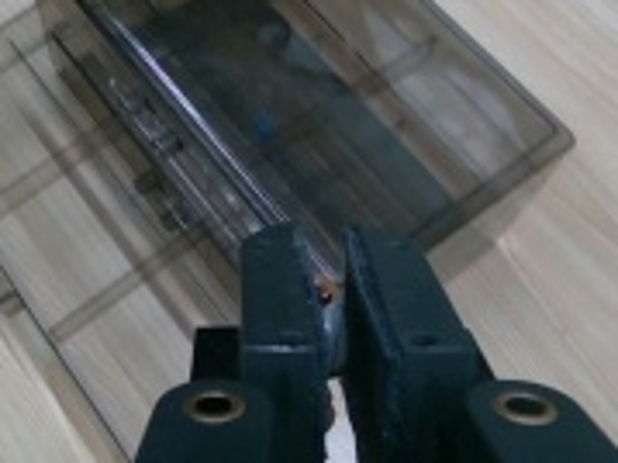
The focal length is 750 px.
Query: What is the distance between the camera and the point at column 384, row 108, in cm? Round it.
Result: It's roughly 34 cm from the lens.
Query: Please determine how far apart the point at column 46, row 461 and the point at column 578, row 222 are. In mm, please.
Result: It comes to 299 mm.
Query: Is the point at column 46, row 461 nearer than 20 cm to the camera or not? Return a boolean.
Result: false
